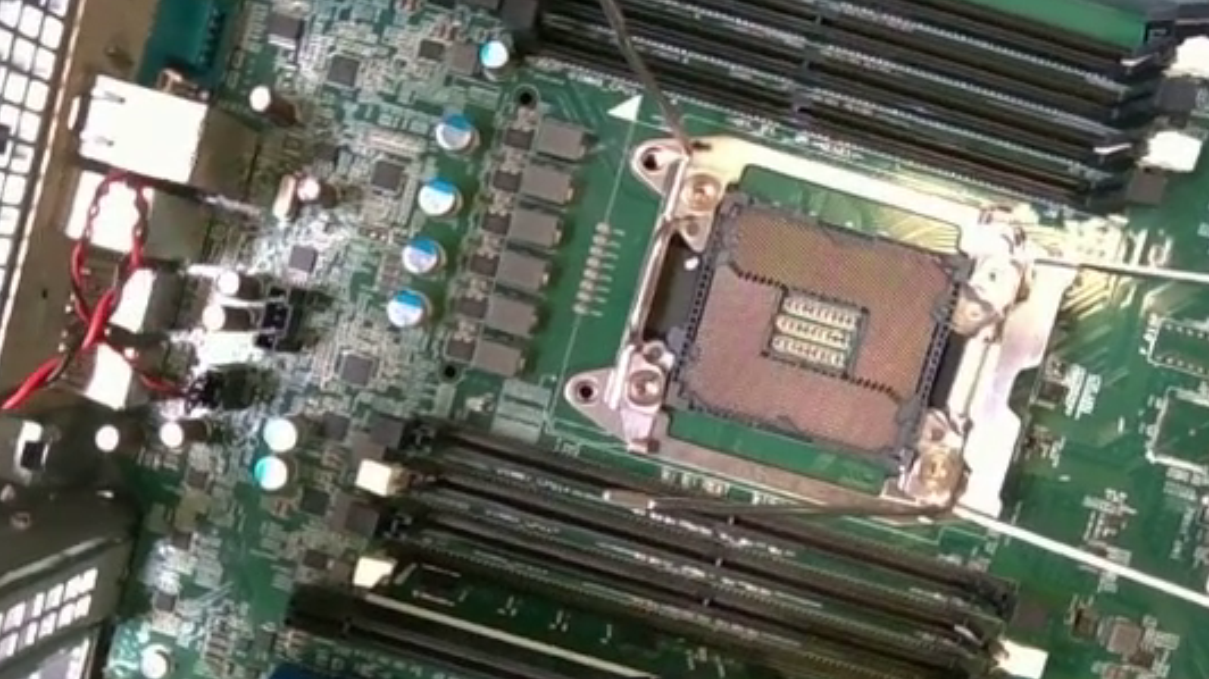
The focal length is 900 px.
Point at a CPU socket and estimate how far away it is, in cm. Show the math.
Position in the image: (782, 323)
Endpoints: (640, 282), (1013, 382)
Apparent size = sqrt((1013 - 640)**2 + (382 - 282)**2) = 386 px
Actual size ~ 8.6 cm
Depth = focal length * actual size / apparent size = 900 * 8.6 / 386 = 20.1 cm
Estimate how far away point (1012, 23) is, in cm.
20.2
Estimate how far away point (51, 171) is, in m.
0.178
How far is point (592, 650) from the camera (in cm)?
18.7
